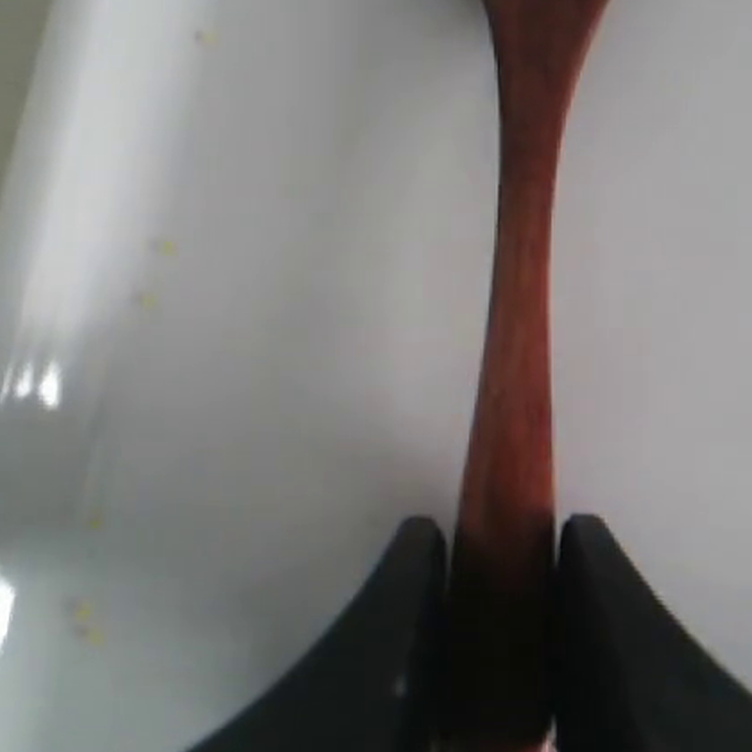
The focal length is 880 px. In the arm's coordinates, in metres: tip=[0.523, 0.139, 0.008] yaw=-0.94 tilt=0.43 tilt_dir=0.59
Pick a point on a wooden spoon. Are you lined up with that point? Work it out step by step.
Wooden spoon: at (511, 367)
Spot straight below the gripper: (500, 581)
Offset right in the image ≈ 0.001 m
Offset up in the image ≈ 0.029 m
Image right, in the arm's axes = (cos(yaw), sin(yaw)) = (cos(-0.94), sin(-0.94)) = (0.590, -0.808)
Image up, in the arm's axes = (-sin(yaw), cos(yaw)) = (0.808, 0.590)
Move = offset right × image right + offset up × image up = 0.001 × (0.590, -0.808) + 0.029 × (0.808, 0.590) = (0.024, 0.016) m
New position = tip + move = (0.523, 0.139) + (0.024, 0.016) = (0.547, 0.155) m
Length of the move = √(0.024² + 0.016²) = 0.029 m
Lined up (within 0.02 m)? 0.029 ≥ 0.02, so no
